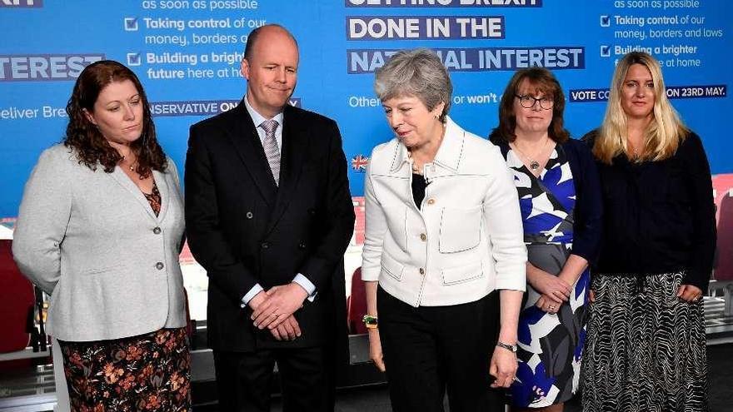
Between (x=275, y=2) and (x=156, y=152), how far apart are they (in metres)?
1.76

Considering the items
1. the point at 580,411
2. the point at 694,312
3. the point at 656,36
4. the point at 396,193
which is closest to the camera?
the point at 396,193

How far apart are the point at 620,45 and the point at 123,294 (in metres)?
3.24

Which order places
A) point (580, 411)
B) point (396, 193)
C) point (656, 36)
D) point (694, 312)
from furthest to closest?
point (656, 36), point (580, 411), point (694, 312), point (396, 193)

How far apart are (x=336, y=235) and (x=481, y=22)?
2.16m

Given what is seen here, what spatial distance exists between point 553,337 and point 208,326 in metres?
1.10

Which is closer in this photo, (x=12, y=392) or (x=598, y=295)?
(x=598, y=295)

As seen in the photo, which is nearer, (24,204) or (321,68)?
(24,204)

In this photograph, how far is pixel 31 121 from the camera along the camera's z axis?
3.47 metres

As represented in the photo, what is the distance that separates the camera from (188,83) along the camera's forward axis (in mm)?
3664

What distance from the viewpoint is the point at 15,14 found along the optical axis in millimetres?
3396

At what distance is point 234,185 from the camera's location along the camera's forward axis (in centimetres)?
216

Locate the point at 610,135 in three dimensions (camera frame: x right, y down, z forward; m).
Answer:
(0.92, -0.27, 2.72)

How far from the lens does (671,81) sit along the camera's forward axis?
4.28 metres

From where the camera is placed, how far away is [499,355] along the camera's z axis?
188cm

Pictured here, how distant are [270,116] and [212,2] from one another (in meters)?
1.62

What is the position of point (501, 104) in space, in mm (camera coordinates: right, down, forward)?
(464, -351, 2498)

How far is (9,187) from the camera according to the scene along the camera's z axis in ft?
11.3

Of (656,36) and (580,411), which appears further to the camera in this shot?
(656,36)

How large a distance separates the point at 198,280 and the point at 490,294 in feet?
7.35

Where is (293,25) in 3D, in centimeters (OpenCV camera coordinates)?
(-38, -94, 377)

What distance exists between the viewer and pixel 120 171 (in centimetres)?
212

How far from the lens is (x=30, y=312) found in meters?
3.68
